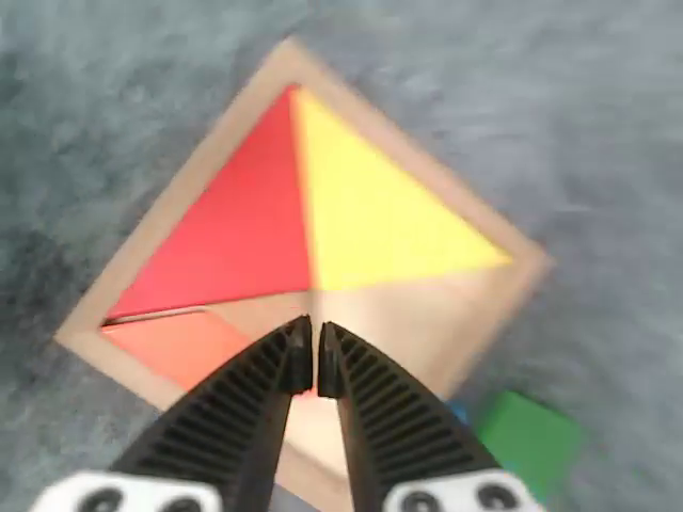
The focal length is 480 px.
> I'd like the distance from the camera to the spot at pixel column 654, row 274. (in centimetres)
Looks like 18.6 centimetres.
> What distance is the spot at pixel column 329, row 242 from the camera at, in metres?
Roughly 0.166 metres.
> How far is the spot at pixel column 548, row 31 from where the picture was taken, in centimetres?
17.7 centimetres from the camera.
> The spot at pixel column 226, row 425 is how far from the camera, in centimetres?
Depth: 8.9 centimetres.
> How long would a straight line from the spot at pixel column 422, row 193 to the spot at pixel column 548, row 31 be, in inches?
About 3.0 inches.
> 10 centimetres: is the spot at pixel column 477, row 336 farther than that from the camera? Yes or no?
yes
